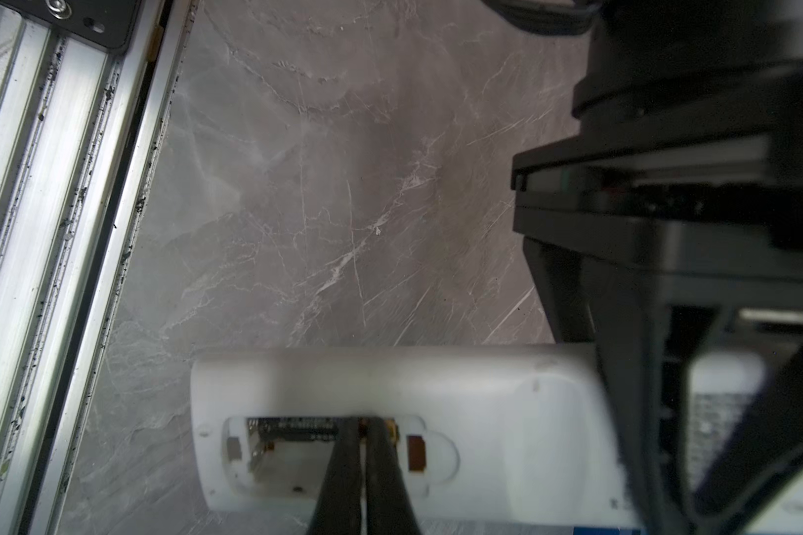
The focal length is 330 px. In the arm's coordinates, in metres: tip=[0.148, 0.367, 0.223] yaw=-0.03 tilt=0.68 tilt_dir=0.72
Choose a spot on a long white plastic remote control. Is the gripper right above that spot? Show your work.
Long white plastic remote control: at (418, 394)
Going straight down, the gripper lands at: (234, 304)
Gap right in the image ≈ 0.009 m
Gap up in the image ≈ 0.014 m (measured in the arm's xy plane; from this camera angle, the point appears below the landing spot)
Image right, in the arm's axes = (cos(yaw), sin(yaw)) = (cos(-0.03), sin(-0.03)) = (1.000, -0.030)
Image up, in the arm's axes = (-sin(yaw), cos(yaw)) = (0.030, 1.000)
Move = gap right · image right + gap up · image up = 0.009 · (1.000, -0.030) + 0.014 · (0.030, 1.000) = (0.009, 0.014) m
New position = tip + move = (0.148, 0.367) + (0.009, 0.014) = (0.157, 0.381) m
Distance to move = √(0.009² + 0.014²) = 0.017 m
Lined up (within 0.02 m)? 0.017 < 0.02, so yes
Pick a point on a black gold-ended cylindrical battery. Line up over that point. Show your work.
Black gold-ended cylindrical battery: at (306, 429)
Going straight down, the gripper lands at: (234, 304)
Gap right in the image ≈ -0.014 m (measured in the arm's xy plane; from this camera angle, the point appears right of the landing spot)
Gap up in the image ≈ 0.003 m
Image right, in the arm's axes = (cos(yaw), sin(yaw)) = (cos(-0.03), sin(-0.03)) = (1.000, -0.030)
Image up, in the arm's axes = (-sin(yaw), cos(yaw)) = (0.030, 1.000)
Move = gap right · image right + gap up · image up = -0.014 · (1.000, -0.030) + 0.003 · (0.030, 1.000) = (-0.014, 0.003) m
New position = tip + move = (0.148, 0.367) + (-0.014, 0.003) = (0.134, 0.370) m
Distance to move = √((-0.014)² + 0.003²) = 0.014 m
Lined up already (within 0.02 m)? 0.014 < 0.02, so yes
